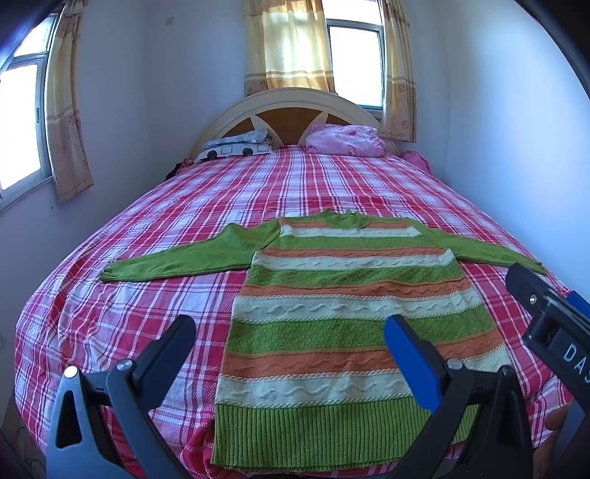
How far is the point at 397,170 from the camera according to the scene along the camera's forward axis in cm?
106.0

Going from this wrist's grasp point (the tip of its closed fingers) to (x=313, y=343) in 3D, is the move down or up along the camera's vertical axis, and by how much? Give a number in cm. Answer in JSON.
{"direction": "down", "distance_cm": 7.6}

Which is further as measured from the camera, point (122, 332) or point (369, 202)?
point (369, 202)

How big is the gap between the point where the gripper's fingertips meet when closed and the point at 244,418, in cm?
15.5

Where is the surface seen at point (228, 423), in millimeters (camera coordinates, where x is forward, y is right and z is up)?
(180, -61, -177)

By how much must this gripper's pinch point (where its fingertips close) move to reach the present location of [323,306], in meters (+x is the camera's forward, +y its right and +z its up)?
(0.174, 0.049, -0.040)

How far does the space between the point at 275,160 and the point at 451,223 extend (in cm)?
102.7

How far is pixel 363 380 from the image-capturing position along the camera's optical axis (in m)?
0.21

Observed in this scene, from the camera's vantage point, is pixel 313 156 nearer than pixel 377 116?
Yes

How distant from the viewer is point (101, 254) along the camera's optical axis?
1.573 feet

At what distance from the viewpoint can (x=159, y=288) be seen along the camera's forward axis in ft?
1.19

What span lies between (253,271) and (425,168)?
1.82 metres

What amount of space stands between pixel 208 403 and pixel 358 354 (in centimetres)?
18.5

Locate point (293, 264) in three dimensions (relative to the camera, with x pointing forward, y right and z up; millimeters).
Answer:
(400, 10, -21)

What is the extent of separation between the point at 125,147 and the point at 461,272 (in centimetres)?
217.0

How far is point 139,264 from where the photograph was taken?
42.9 centimetres

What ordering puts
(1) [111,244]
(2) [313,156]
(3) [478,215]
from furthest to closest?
1. (2) [313,156]
2. (3) [478,215]
3. (1) [111,244]

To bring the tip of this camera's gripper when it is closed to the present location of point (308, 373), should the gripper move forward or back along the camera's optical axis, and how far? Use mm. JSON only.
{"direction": "forward", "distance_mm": 96}

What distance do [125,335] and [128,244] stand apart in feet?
1.15

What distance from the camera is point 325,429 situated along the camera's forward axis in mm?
173

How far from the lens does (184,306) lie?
12.98 inches

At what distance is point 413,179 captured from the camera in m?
0.90

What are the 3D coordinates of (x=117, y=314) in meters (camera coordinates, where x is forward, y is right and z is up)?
(0.304, -0.300, -0.109)

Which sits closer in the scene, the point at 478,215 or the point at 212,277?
the point at 212,277

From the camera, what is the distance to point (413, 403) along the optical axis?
17.8 cm

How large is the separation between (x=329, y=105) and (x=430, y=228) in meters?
1.54

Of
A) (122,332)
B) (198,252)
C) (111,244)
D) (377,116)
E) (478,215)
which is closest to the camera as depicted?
(122,332)
